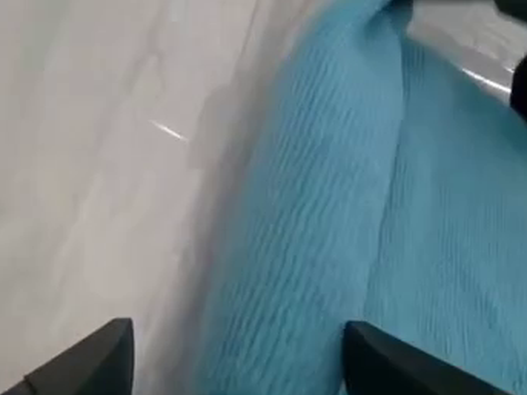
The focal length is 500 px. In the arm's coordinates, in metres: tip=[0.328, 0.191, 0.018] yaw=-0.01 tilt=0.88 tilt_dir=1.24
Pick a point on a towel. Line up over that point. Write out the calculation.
Towel: pixel (285, 326)
Spot straight below the gripper: (234, 339)
Offset right in the image ≈ 0.012 m
Offset up in the image ≈ 0.004 m
Image right, in the arm's axes = (cos(yaw), sin(yaw)) = (cos(-0.01), sin(-0.01)) = (1.000, -0.010)
Image up, in the arm's axes = (-sin(yaw), cos(yaw)) = (0.010, 1.000)
Move = offset right · image right + offset up · image up = 0.012 · (1.000, -0.010) + 0.004 · (0.010, 1.000) = (0.012, 0.004) m
Target = tip + move = (0.328, 0.191) + (0.012, 0.004) = (0.340, 0.195) m
Distance to move = √(0.012² + 0.004²) = 0.013 m
Lined up before moving (within 0.02 m)? 0.013 < 0.02, so yes
